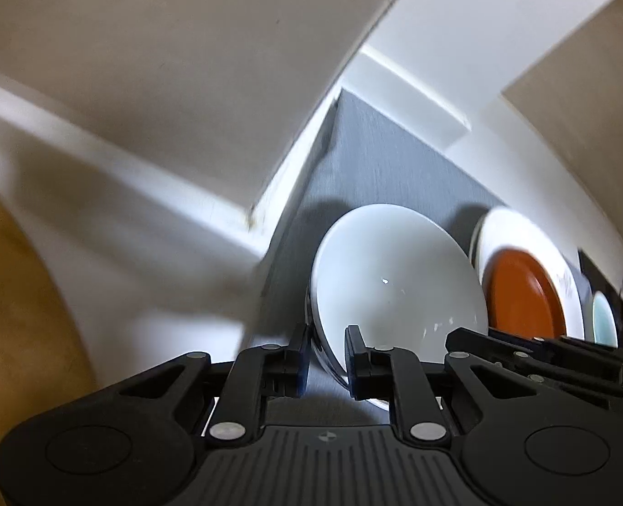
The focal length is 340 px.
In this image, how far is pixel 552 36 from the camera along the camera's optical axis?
7.56 inches

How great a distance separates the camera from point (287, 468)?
0.049 metres

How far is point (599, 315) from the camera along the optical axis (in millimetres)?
355

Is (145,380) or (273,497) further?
(145,380)

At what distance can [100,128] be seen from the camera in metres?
0.129

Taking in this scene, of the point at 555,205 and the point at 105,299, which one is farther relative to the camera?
the point at 555,205

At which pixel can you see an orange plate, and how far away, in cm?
[522, 293], 30.0 cm

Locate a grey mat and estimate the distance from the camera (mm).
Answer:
[369,161], 271 mm

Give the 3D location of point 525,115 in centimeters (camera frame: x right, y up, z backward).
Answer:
(31.2, 20.3, -40.0)

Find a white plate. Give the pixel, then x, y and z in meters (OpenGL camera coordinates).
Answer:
[522, 232], at (0.222, 0.022, -0.311)

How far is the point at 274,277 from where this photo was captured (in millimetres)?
209

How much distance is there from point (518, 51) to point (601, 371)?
0.863 feet

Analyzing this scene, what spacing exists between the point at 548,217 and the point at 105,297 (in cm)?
55.5

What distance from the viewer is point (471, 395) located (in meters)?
0.070

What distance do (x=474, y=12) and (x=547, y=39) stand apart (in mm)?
71

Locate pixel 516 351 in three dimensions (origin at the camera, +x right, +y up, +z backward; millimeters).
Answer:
(107, -52, -150)

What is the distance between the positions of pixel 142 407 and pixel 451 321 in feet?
0.561

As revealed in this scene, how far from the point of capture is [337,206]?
0.243 m

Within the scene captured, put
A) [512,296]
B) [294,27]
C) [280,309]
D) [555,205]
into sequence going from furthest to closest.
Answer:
[555,205]
[512,296]
[280,309]
[294,27]

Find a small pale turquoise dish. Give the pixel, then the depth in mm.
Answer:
(604,319), 353 mm

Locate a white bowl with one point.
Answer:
(399, 284)

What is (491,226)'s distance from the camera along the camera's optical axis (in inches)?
11.13
